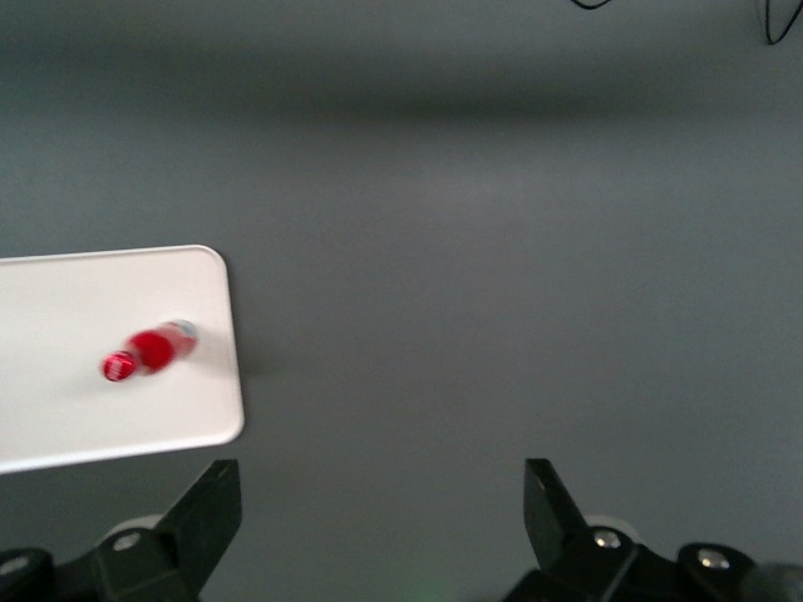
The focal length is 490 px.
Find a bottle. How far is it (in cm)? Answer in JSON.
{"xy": [148, 351], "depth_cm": 47.5}
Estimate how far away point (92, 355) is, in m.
0.607
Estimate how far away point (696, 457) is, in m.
0.773
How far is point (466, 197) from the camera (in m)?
0.682
